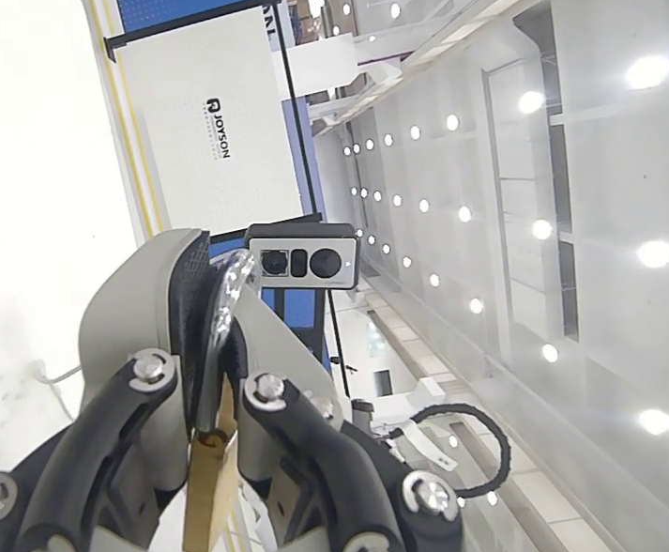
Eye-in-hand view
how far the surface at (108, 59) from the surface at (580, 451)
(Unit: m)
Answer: 7.50m
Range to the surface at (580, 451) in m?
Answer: 6.96m
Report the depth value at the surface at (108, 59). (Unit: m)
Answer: 2.58m
